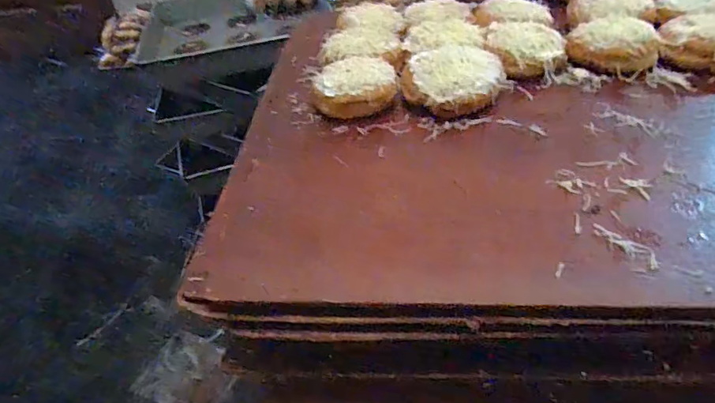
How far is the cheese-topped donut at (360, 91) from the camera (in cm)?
50.5
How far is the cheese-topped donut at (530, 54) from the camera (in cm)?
53.6
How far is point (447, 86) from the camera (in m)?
0.47
